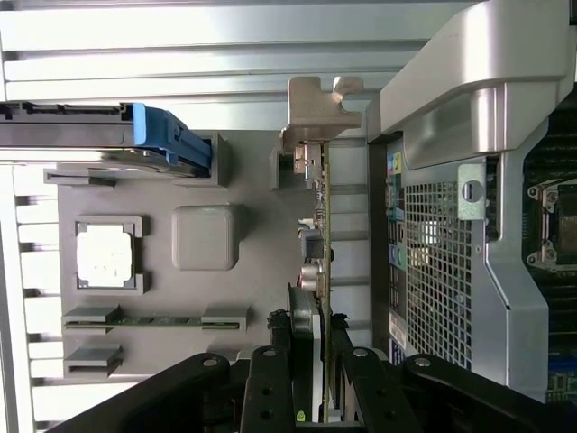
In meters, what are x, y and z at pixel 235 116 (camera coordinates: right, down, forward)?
(-0.044, -0.088, 0.299)

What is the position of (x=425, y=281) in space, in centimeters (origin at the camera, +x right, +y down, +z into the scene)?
(8.5, 3.8, 21.9)

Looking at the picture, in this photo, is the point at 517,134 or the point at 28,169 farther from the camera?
the point at 28,169

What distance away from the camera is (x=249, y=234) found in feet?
0.982

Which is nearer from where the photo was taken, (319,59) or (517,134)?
(517,134)

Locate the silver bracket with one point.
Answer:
[317, 108]

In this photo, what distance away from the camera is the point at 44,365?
31.0 cm

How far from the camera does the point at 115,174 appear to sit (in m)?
0.279

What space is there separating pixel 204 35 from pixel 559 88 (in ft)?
0.845

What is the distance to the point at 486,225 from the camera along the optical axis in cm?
15.2

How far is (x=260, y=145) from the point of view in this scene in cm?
29.5

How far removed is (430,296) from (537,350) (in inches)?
2.90

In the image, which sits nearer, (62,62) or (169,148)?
(169,148)

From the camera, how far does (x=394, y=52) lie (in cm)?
29.7

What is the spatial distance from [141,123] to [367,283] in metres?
0.231

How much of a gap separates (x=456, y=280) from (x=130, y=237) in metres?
0.235

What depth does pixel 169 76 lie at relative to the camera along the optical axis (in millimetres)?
296

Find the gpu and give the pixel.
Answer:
[317,262]

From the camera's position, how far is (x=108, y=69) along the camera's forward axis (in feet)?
0.971
